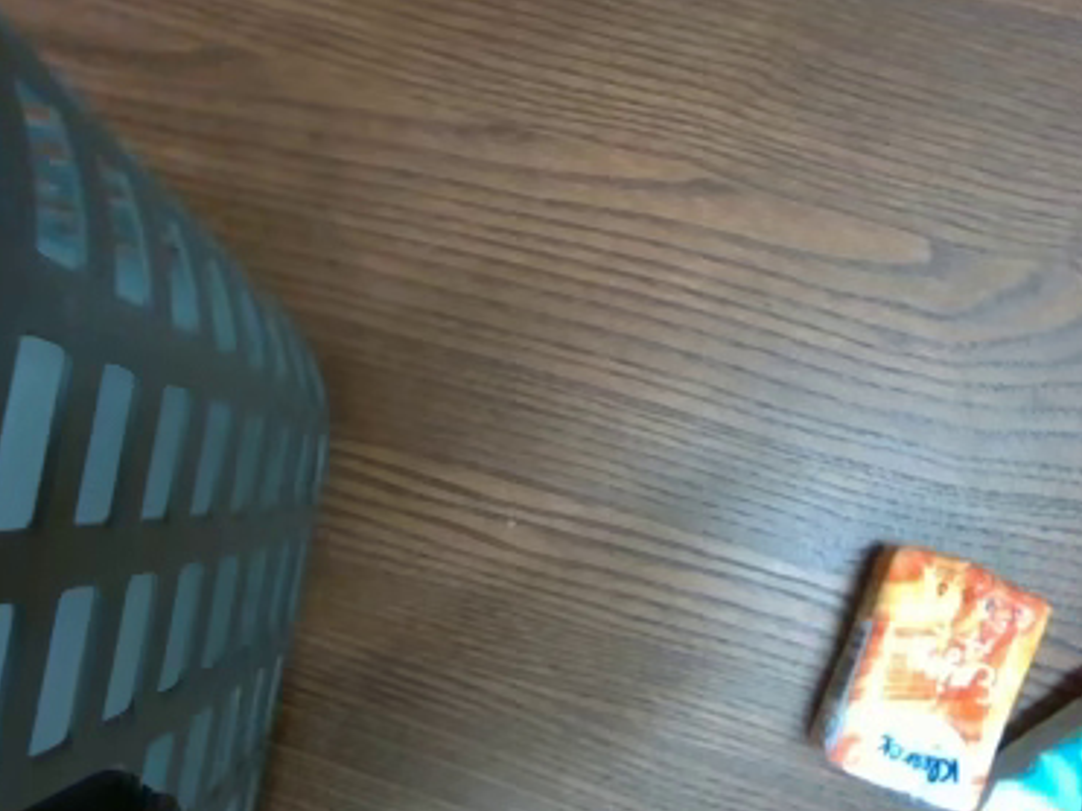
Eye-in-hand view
Q: What is the depth of the orange pack relative to the black slotted basket at (4, 459), as seen from the camera: farther or closer? Answer in JSON.
A: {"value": "farther"}
Q: Determine whether the black slotted basket at (4, 459) is down or up from the orange pack in the image. Answer in JSON.
A: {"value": "up"}
Q: To get to the black slotted basket at (4, 459), must the orange pack move right or left in the picture? Answer in JSON.
A: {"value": "left"}
Q: Is the orange pack too wide to go between the gripper's fingers at their full opening of 4 cm? Answer in JSON.
A: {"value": true}
